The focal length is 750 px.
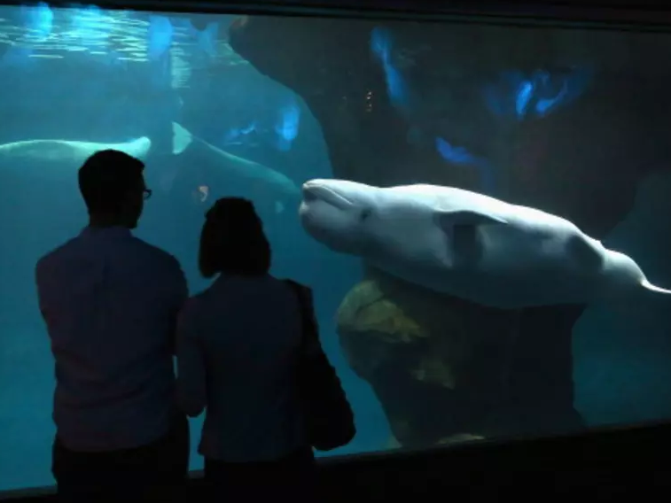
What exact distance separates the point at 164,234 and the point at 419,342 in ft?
20.4

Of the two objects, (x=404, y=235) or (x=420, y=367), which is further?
(x=420, y=367)

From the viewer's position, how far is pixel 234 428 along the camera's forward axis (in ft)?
7.09

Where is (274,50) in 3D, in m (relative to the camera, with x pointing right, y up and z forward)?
(-0.60, 1.96, 7.33)

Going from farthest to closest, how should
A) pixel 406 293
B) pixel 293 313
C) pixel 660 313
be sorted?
pixel 660 313, pixel 406 293, pixel 293 313

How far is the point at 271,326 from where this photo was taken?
212 centimetres

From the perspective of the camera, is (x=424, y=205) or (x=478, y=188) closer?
(x=424, y=205)

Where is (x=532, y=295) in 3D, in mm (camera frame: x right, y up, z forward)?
(1357, -303, 5138)

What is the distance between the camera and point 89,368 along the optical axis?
213 centimetres

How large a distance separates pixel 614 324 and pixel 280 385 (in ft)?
28.3

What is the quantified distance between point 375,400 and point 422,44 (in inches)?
249

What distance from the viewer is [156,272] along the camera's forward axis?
7.13 ft

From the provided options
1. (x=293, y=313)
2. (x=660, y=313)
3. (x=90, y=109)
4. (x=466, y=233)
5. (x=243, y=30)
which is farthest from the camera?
(x=90, y=109)

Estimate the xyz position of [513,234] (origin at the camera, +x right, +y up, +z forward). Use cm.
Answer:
(114, 11, 476)

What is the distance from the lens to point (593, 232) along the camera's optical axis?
6.79 m

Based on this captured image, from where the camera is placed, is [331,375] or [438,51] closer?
[331,375]

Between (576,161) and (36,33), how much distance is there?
7.38 meters

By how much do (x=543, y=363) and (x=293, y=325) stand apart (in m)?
4.51

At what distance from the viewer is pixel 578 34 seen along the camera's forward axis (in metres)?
6.55

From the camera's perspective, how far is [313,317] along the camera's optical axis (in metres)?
2.21

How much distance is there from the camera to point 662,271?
863 cm

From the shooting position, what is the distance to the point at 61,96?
1147 centimetres

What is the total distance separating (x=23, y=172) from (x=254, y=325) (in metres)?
8.65
